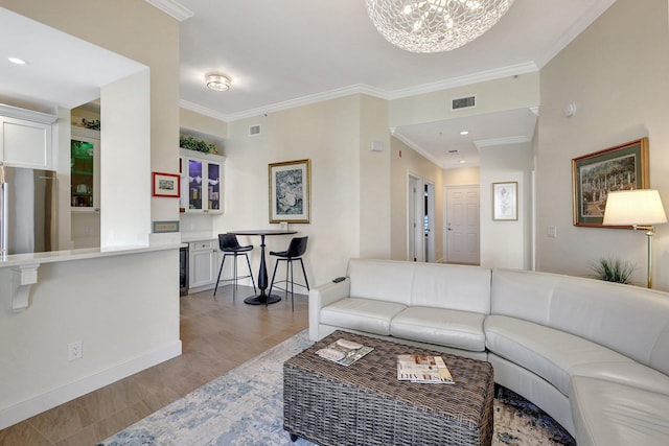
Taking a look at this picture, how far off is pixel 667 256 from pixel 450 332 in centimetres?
157

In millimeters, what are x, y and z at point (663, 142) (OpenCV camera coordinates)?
(2313, -566, 2148)

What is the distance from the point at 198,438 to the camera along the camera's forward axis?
1.70 m

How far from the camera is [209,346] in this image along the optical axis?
9.59ft

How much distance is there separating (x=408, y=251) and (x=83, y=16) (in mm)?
4936

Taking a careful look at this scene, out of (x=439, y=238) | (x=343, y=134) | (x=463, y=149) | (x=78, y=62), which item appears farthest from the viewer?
(x=439, y=238)

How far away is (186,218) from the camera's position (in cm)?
536

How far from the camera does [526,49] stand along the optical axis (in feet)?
11.0

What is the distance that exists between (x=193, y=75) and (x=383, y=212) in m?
3.15

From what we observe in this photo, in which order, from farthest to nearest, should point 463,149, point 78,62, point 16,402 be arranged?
1. point 463,149
2. point 78,62
3. point 16,402

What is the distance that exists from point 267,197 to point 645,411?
4.75 meters

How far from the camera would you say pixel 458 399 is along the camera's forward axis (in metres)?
1.35

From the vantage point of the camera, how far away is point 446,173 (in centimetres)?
834

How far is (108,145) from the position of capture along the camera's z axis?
275 cm

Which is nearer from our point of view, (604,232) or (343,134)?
(604,232)

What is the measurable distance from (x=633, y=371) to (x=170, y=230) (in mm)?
3238

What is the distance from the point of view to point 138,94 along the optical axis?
254 cm

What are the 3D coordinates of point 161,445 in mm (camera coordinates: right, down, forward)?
(-935, 1203, 1650)

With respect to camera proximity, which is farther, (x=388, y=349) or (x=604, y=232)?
(x=604, y=232)

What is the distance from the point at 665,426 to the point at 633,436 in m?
0.19

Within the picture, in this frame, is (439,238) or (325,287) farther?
(439,238)

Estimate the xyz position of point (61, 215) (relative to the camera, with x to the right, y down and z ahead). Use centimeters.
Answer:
(-317, -8, 354)

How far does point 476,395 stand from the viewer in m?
1.38
